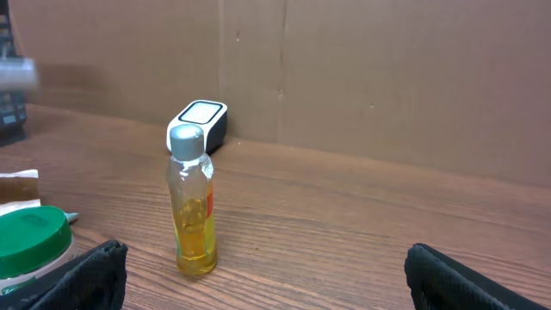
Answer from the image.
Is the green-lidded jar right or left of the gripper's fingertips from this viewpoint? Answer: Left.
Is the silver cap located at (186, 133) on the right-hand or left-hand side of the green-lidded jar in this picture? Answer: Right.
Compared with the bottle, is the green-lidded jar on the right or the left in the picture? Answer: Left.
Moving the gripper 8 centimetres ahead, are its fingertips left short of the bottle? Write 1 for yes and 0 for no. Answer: 1
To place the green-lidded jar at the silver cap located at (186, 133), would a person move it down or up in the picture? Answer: Up.
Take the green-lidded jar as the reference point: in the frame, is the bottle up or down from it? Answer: Up.
